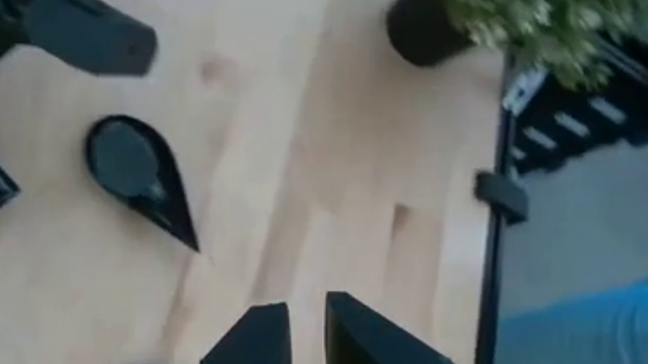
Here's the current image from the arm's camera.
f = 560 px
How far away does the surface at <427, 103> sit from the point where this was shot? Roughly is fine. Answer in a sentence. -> The camera is separated from the surface at <427, 103> by 0.48 m.
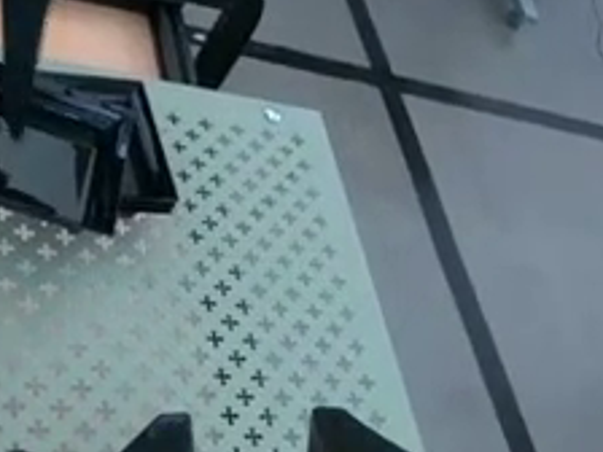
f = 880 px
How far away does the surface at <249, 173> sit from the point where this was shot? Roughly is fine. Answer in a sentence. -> The camera is separated from the surface at <249, 173> by 0.40 m.
